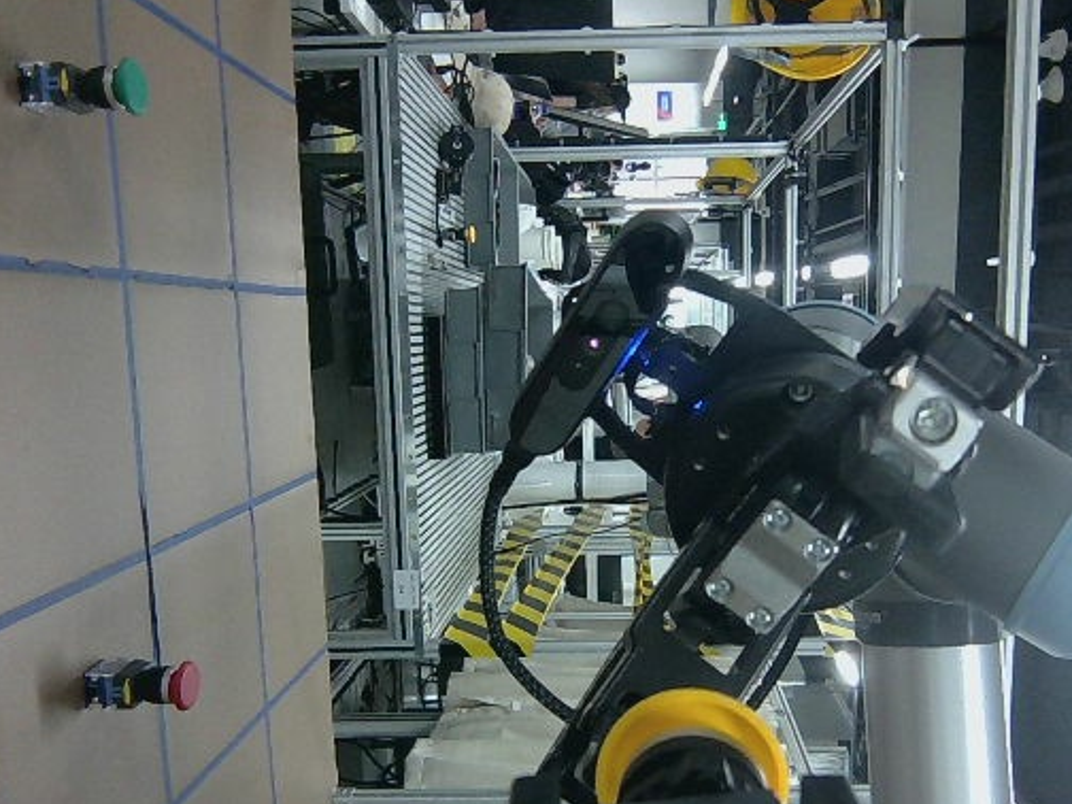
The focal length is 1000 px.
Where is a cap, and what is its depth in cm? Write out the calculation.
Pixel: (130, 79)
Endpoints: (129, 58), (129, 111)
Span in pixels = 111 - 58 = 53 px
True span ~ 3.6 cm
Distance from the camera = focal length * true span / span in pixels = 1000 * 3.6 / 53 = 67.9 cm
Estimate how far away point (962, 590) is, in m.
0.41
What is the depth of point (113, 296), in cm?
80.8
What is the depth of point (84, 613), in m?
0.76
